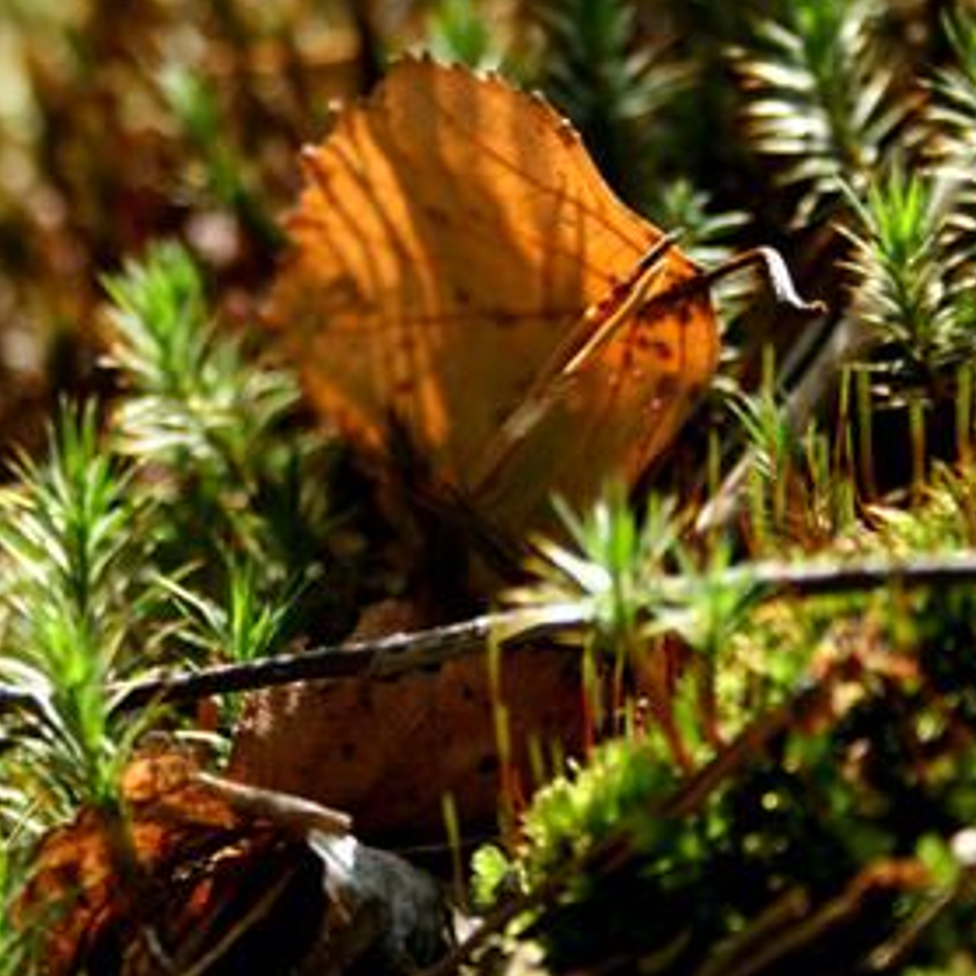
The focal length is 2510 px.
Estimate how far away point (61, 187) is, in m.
0.32
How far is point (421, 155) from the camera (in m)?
0.24
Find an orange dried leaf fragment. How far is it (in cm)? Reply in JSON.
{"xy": [488, 302], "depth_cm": 23.7}
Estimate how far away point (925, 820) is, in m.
0.19
